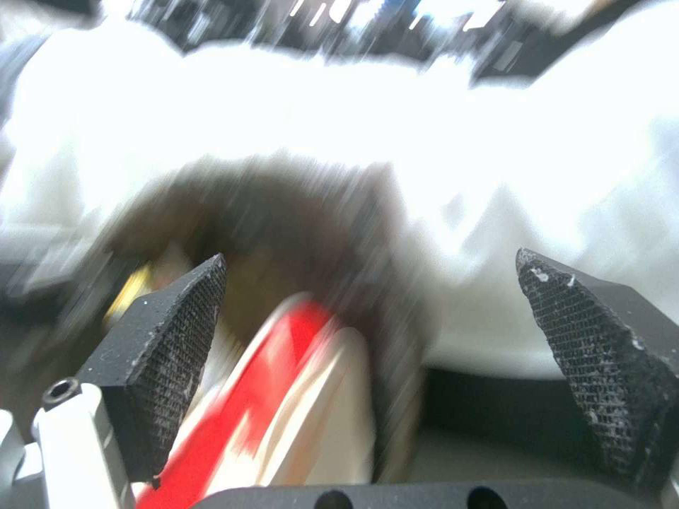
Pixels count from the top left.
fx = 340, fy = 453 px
The spot at pixel (652,431) is how far from the camera? Use a full sentence. The z-distance from the camera to the spot at pixel (652,431) is 6.8 cm.
does the camera sit more than 20 cm from the spot at pixel (659,324) no
Guess how far the spot at pixel (661,372) is from the lens. Use a full sentence. The depth of the spot at pixel (661,372) is 6.6 cm.
How long would a straight line from the spot at pixel (652,431) to the spot at pixel (659,324) be? Use a full sentence. The vector from the spot at pixel (652,431) to the spot at pixel (659,324) has a length of 1.8 cm.
Judging from the image, how far is the spot at pixel (661,372) from the spot at pixel (569,332)? Use a full sentence. As the crow flies, the spot at pixel (661,372) to the spot at pixel (569,332) is 2.7 cm.
Which has the larger distance to the camera, the spot at pixel (634,389) or the spot at pixel (569,332)? Use a full sentence. When the spot at pixel (634,389) and the spot at pixel (569,332) are compared by camera distance, the farther is the spot at pixel (569,332).
Quick one: depth of the spot at pixel (602,372)? Use a full sentence. The depth of the spot at pixel (602,372) is 8.1 cm.
